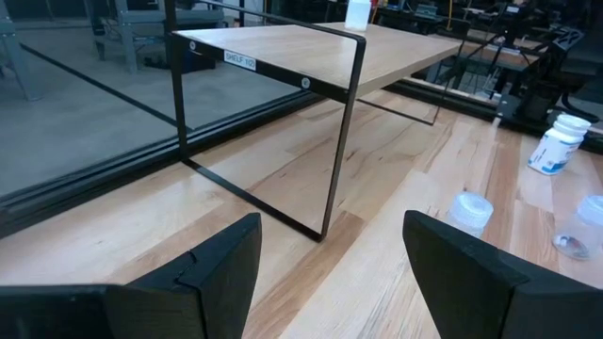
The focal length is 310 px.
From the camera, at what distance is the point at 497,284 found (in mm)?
61

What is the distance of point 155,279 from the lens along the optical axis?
0.200 feet

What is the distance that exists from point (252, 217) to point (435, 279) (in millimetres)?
58

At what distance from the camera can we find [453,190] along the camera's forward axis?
39.5 cm

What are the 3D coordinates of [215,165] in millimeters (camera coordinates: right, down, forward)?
(-110, -10, 378)

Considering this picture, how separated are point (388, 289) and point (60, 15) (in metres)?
4.23

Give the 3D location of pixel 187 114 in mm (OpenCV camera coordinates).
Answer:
(-908, -455, 2358)

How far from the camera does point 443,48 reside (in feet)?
1.41

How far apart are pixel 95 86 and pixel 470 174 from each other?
122.13 inches

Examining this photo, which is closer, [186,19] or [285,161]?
[285,161]

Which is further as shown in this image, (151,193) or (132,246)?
(151,193)

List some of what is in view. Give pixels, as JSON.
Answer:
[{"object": "shelf", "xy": [311, 47]}]

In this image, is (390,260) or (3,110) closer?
(390,260)

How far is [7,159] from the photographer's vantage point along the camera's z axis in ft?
5.36

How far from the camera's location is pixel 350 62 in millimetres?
279

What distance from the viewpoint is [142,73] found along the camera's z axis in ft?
10.01

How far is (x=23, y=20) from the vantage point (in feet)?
9.60

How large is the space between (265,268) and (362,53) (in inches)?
7.20
